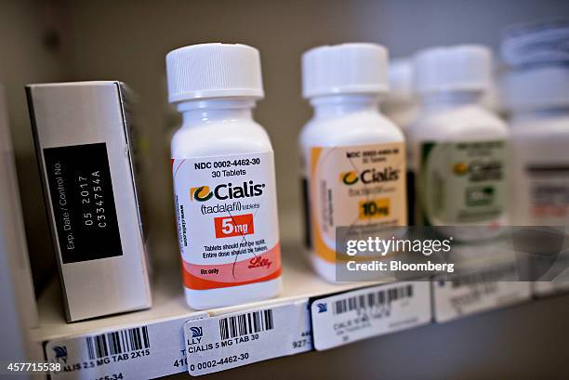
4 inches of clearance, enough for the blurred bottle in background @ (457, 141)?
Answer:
yes
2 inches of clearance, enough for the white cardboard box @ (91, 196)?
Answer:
yes
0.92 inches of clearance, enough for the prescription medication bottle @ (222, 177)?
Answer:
no
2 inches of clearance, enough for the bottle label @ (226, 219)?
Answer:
yes
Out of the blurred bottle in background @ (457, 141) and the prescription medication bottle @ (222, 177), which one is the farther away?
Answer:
the blurred bottle in background
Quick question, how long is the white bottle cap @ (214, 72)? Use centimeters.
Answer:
3.2 centimeters
